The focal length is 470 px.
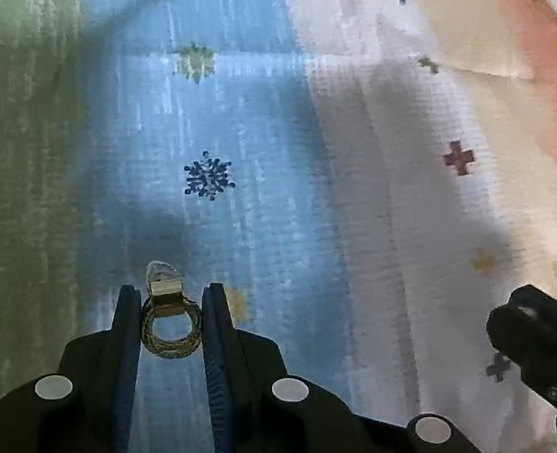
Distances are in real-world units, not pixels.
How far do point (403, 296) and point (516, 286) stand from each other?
0.081 metres

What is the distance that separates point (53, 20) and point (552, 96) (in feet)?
1.135

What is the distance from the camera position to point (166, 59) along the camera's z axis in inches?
8.44

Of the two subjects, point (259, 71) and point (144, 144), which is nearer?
point (144, 144)

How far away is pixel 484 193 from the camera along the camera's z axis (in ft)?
0.832

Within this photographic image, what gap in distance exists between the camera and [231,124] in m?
0.218

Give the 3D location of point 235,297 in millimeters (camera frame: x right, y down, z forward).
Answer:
(-18, 30, 199)

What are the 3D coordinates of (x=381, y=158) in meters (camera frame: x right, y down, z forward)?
(0.054, -0.034, 0.238)

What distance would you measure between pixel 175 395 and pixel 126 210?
0.081 m

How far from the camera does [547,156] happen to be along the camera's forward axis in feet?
0.939

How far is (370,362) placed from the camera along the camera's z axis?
0.210 m

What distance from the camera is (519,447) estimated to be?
0.221m

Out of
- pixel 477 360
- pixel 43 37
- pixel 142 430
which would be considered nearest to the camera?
pixel 142 430

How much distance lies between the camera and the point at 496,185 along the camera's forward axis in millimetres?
258

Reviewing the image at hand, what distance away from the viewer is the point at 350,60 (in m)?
0.248

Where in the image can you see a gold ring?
[172, 334]

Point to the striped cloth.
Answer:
(25, 4)

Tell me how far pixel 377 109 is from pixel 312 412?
0.201m

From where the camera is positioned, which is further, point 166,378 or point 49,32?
point 49,32
